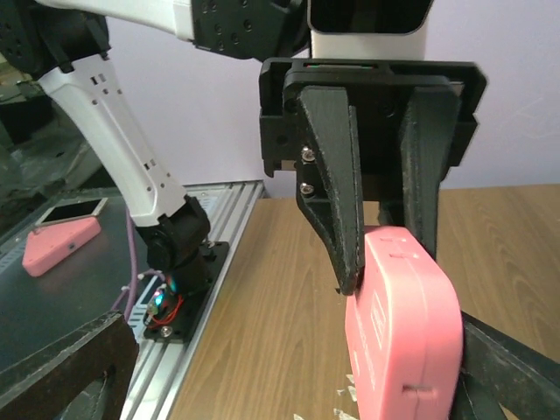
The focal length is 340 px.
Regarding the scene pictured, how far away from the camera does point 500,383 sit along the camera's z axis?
6.5 cm

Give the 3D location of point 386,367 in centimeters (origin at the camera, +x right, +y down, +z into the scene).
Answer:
(2.4, 3.6, 7.9)

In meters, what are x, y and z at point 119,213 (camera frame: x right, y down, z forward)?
(-0.363, 0.006, 0.765)

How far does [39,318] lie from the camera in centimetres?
53.3

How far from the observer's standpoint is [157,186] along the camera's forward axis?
1.369ft

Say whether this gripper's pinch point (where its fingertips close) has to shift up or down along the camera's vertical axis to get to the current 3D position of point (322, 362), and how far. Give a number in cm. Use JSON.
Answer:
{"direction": "down", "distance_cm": 14.2}

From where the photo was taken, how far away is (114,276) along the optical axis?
1.922 ft

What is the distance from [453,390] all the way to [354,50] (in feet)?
0.45

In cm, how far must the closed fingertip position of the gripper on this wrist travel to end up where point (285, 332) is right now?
36.3

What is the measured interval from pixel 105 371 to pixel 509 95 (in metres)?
0.68

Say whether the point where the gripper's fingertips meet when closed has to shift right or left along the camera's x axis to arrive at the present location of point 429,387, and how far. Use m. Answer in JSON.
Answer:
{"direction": "right", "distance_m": 0.034}

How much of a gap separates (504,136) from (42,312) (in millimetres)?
836

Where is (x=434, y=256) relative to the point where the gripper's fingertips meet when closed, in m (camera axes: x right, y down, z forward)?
(0.049, -0.018, 0.015)

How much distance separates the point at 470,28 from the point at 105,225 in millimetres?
771

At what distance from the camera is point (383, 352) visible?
8.2 cm

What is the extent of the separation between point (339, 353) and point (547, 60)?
54.7 cm

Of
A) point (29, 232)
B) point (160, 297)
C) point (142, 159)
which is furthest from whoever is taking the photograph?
point (29, 232)

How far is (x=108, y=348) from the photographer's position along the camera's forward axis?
3.28 inches

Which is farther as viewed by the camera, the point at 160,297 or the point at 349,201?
the point at 160,297

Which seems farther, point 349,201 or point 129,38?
point 129,38

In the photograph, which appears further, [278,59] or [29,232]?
[29,232]

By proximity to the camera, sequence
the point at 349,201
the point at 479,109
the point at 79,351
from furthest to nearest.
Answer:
the point at 479,109, the point at 349,201, the point at 79,351

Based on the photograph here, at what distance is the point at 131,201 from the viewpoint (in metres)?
0.42

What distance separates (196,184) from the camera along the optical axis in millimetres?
809

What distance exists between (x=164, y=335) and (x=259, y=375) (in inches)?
5.77

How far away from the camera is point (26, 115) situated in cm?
347.2

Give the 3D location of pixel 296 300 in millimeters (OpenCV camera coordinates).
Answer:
(21, 124, 478)
